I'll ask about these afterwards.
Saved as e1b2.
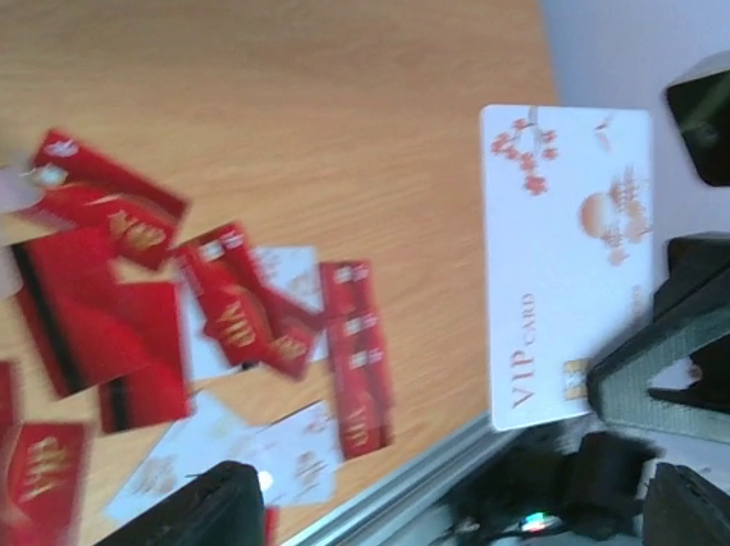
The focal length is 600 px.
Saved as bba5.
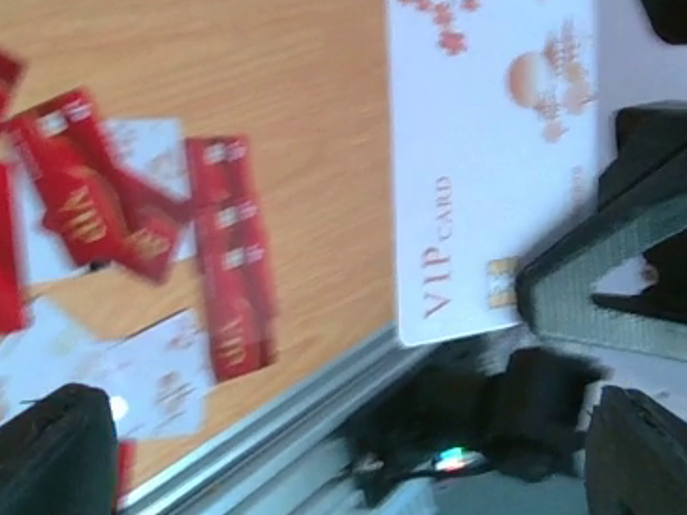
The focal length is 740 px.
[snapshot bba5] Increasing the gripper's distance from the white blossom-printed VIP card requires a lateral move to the left.
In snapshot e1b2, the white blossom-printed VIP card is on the right.
